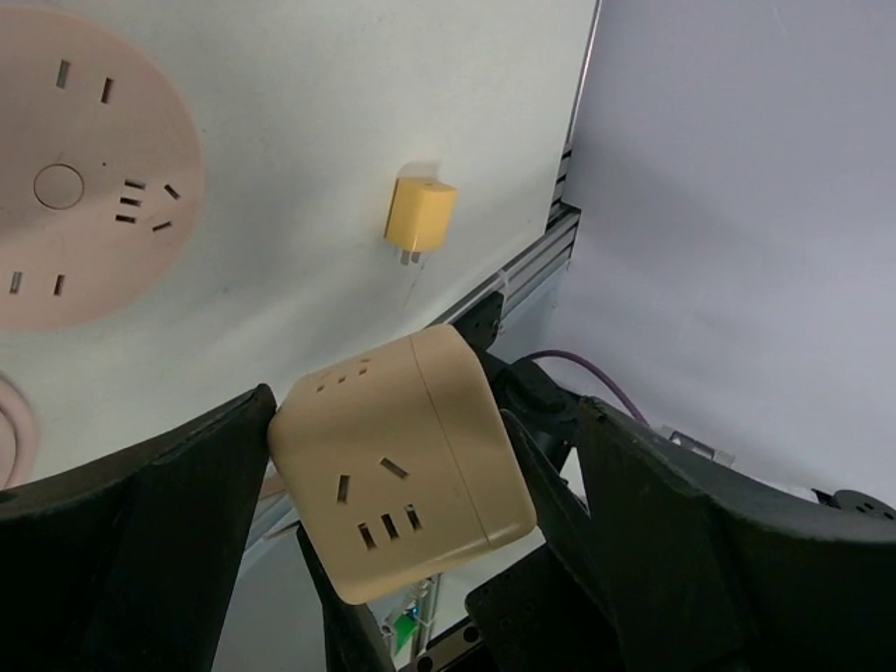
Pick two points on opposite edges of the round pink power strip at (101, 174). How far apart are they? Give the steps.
Actual span ≈ 9.4 cm
Edges: (101, 28), (101, 314)
Span in the image = 314 − 28 = 286 px
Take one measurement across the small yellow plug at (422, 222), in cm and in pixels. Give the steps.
Actual span ≈ 3.8 cm
Edges: (391, 214), (445, 228)
Span in the image = √((445 − 391)² + (228 − 214)²) = 56 px
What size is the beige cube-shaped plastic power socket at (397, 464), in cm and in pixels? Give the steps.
Actual span ≈ 6.2 cm
Edges: (355, 357), (440, 571)
Span in the image = √((440 − 355)² + (571 − 357)²) = 230 px
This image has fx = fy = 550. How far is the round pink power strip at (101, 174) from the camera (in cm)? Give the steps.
Depth = focal length × actual span / span in the image = 550 × 9.4 / 286 = 18.1 cm
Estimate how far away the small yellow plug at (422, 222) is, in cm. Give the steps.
Depth = focal length × actual span / span in the image = 550 × 3.8 / 56 = 37.3 cm
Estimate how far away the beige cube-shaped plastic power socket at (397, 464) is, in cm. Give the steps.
Depth = focal length × actual span / span in the image = 550 × 6.2 / 230 = 14.8 cm
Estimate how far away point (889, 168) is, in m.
0.48
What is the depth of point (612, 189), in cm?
64.9
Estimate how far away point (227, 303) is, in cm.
28.6
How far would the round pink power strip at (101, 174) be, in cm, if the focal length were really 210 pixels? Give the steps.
Depth = focal length × actual span / span in the image = 210 × 9.4 / 286 = 6.9 cm
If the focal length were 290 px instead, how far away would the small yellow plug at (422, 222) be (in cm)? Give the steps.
Depth = focal length × actual span / span in the image = 290 × 3.8 / 56 = 19.7 cm
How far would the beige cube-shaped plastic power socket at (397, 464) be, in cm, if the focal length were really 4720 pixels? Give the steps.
Depth = focal length × actual span / span in the image = 4720 × 6.2 / 230 = 127.2 cm
